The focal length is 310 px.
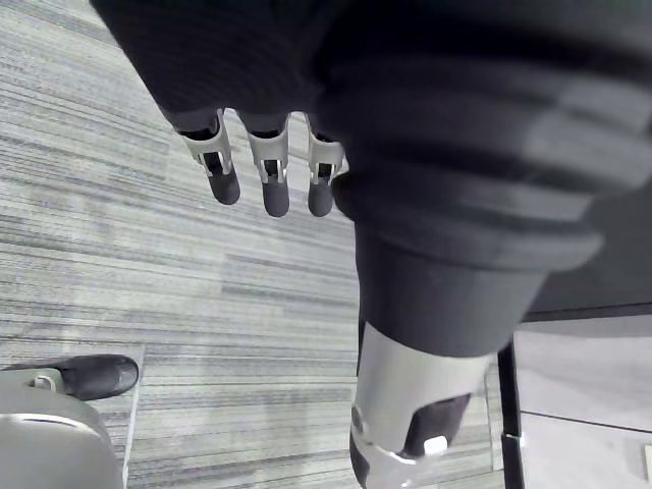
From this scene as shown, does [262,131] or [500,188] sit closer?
[500,188]

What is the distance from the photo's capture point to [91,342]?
1.613ft

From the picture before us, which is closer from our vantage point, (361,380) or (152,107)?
(361,380)

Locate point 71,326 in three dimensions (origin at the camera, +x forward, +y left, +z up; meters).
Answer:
(0.485, 0.413, -0.112)

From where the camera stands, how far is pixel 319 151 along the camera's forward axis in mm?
147

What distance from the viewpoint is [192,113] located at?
0.10 m

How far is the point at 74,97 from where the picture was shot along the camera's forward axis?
535 millimetres

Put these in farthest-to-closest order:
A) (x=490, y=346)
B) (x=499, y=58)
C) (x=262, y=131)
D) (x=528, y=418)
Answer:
(x=528, y=418), (x=262, y=131), (x=490, y=346), (x=499, y=58)

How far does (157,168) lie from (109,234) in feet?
0.48

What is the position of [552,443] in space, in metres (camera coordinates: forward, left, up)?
(0.898, -0.634, -0.549)

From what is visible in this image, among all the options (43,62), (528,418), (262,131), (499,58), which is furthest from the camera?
(528,418)

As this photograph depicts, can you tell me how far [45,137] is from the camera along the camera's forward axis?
0.51 meters

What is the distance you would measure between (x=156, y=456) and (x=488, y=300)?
657 millimetres

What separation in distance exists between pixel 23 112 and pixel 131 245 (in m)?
0.27

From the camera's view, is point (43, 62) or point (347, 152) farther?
point (43, 62)

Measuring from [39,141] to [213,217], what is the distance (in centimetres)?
29.1

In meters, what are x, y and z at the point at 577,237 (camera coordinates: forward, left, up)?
(0.063, -0.049, 0.003)

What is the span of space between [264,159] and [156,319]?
49.2cm

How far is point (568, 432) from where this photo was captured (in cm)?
86.7

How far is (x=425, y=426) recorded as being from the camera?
81mm

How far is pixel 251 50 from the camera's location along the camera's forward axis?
6.5cm

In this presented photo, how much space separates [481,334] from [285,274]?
0.61m

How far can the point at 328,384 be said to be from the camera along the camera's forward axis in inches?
26.51
